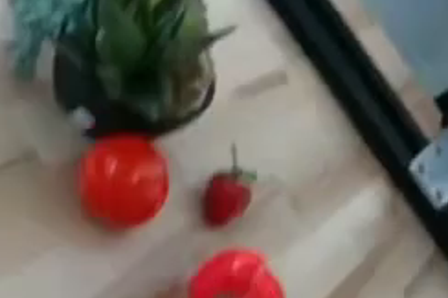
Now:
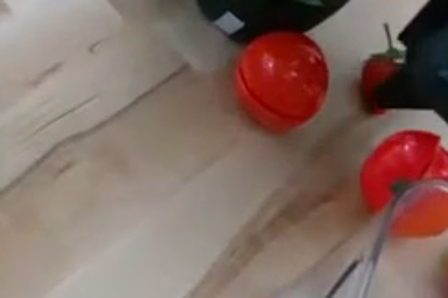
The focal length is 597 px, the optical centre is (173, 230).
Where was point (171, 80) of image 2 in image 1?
[13, 165]
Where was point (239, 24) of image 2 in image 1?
[91, 122]
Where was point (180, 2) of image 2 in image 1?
[38, 90]
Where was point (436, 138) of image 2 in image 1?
[262, 260]
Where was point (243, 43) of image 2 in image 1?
[93, 140]
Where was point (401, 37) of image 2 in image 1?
[246, 159]
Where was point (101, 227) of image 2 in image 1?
out of view
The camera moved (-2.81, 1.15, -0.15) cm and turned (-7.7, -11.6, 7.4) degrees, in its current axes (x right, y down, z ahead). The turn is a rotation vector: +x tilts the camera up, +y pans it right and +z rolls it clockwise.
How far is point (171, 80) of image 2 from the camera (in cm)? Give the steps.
Same point in image 1: (13, 165)
Lens distortion: small
With the camera's turn undone = (13, 165) rotated by (7.7, 11.6, -7.4) degrees = (123, 99)
Parallax in x = 123 − 171 = -48 px
Pixels from centre = 123 − 173 = -50 px
Depth = (focal length × move right − pixels from centre × move ahead) ÷ parallax = (597 × (-2.81) − (-50) × (-0.15)) ÷ (-48) = (-1677.57 − 7.5) ÷ (-48) = -1685.07 ÷ (-48) = 35.1 cm
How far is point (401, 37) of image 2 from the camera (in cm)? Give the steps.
Same point in image 1: (246, 159)
Lens distortion: small
With the camera's turn undone = (246, 159) rotated by (7.7, 11.6, -7.4) degrees = (361, 53)
Parallax in x = 361 − 401 = -40 px
Pixels from centre = 361 − 173 = 188 px
Depth = (focal length × move right − pixels from centre × move ahead) ÷ parallax = (597 × (-2.81) − 188 × (-0.15)) ÷ (-40) = (-1677.57 − (-28.2)) ÷ (-40) = -1649.37 ÷ (-40) = 41.2 cm
